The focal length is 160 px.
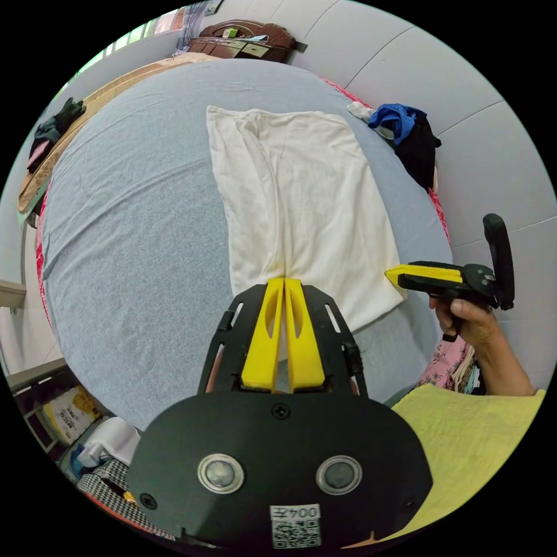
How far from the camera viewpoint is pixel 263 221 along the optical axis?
0.671 feet

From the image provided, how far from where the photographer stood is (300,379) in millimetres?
61

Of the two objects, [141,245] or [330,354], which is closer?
[330,354]

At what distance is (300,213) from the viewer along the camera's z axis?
0.229 m

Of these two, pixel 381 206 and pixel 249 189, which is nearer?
pixel 249 189

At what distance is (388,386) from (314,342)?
1.155 ft

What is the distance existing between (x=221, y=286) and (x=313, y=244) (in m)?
0.138

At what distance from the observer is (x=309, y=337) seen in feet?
0.255

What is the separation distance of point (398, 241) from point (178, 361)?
468mm

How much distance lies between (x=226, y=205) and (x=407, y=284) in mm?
307

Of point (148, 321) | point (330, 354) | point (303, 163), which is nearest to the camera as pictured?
point (330, 354)

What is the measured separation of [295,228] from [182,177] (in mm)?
188

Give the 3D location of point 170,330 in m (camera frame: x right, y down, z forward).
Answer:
(-0.134, 0.056, 0.163)

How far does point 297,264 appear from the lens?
21.4 cm

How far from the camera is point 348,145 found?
30.1 centimetres

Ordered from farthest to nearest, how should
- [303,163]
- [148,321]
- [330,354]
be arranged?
[303,163]
[148,321]
[330,354]

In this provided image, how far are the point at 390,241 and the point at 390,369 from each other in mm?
271

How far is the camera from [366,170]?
0.306 m

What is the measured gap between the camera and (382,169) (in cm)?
34.1

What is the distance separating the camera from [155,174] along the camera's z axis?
0.169 metres

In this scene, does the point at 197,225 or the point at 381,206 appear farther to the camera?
the point at 381,206

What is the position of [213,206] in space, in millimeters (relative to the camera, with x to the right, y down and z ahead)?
(-93, -105, 196)

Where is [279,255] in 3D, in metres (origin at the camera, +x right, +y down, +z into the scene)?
(-0.004, -0.036, 0.207)
